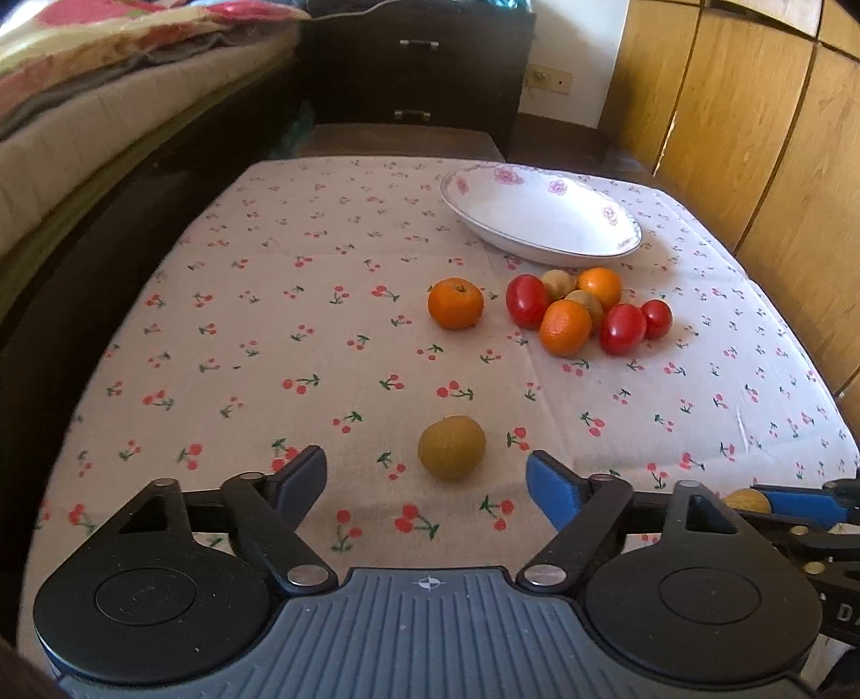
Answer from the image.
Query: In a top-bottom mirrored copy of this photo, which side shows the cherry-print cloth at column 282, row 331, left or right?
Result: left
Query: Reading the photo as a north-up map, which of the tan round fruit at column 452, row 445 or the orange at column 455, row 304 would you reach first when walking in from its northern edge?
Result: the orange
